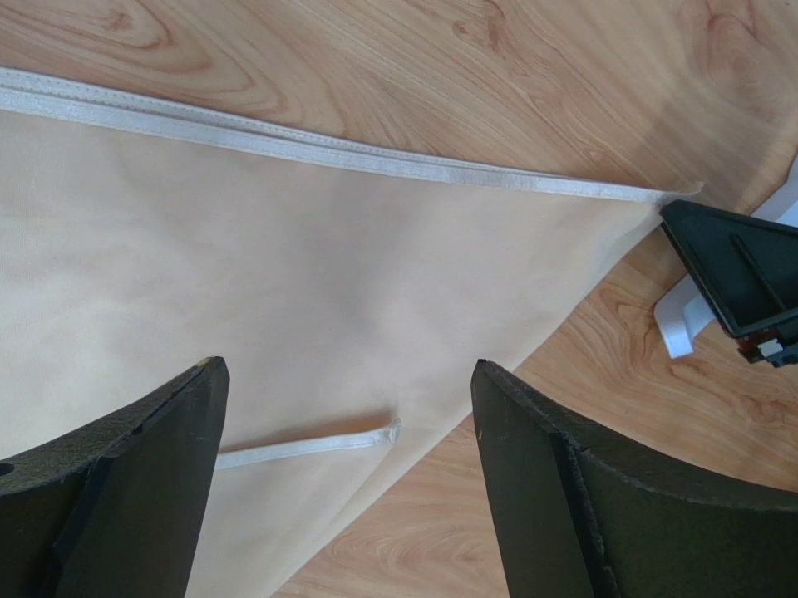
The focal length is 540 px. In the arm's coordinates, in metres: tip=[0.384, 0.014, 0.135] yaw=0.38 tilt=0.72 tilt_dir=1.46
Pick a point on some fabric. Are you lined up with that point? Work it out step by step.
Fabric: pixel (54, 256)
Where the gripper would land if lowered straight down: (252, 281)
Gap right in the picture ≈ -0.084 m
Gap up in the picture ≈ 0.017 m
Picture right, in the arm's axes = (cos(yaw), sin(yaw)) = (cos(0.38), sin(0.38)) = (0.929, 0.371)
Picture up, in the arm's axes = (-sin(yaw), cos(yaw)) = (-0.371, 0.929)
Move = gap right * picture right + gap up * picture up = -0.084 * (0.929, 0.371) + 0.017 * (-0.371, 0.929) = (-0.084, -0.015) m
Target = tip + move = (0.384, 0.014) + (-0.084, -0.015) = (0.300, -0.001) m
Distance to move = sqrt((-0.084)^2 + (-0.015)^2) = 0.085 m
Lined up (within 0.02 m)? 0.085 >= 0.02, so no
